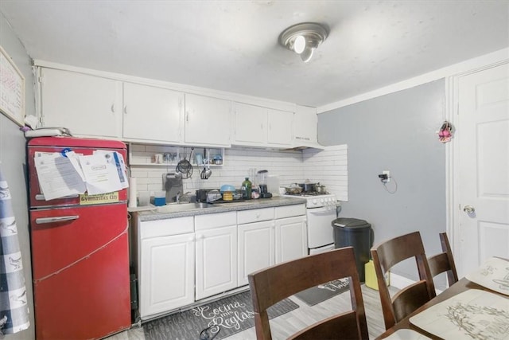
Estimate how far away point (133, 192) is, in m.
2.33
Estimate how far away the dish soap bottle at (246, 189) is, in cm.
301.6
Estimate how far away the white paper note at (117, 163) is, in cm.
185.4
